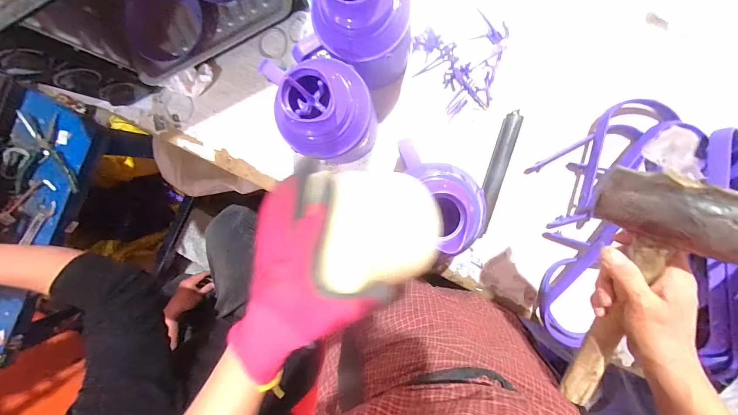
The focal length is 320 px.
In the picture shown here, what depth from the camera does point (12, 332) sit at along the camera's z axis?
763 mm

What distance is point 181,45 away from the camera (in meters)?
0.631

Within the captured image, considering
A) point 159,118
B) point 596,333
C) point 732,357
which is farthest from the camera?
point 159,118

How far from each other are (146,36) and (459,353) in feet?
2.452

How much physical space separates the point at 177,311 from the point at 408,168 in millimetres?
783

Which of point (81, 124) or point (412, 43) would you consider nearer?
point (412, 43)

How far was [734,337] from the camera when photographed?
46.4cm

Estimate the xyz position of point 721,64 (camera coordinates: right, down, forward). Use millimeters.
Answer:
(632, -257, 581)

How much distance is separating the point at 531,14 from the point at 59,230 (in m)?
1.069

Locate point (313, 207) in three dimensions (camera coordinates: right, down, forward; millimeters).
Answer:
(-47, 0, 274)

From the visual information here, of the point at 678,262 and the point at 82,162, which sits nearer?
the point at 678,262

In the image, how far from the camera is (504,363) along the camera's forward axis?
392 millimetres

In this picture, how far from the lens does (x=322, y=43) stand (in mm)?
487

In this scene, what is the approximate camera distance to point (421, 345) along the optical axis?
16.24 inches

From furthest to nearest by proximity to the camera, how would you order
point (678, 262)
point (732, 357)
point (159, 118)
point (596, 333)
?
point (159, 118) → point (732, 357) → point (596, 333) → point (678, 262)

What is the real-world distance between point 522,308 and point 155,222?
4.399 feet

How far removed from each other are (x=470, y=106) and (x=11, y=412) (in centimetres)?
149.5

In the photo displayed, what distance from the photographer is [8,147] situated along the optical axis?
0.680 meters

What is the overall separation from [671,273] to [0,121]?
1.128m

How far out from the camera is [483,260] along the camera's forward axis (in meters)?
0.638

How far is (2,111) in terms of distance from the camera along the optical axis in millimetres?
669

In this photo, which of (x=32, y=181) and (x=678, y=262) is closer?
(x=678, y=262)

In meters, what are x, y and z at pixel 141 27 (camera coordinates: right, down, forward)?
(-0.414, -0.327, 0.589)
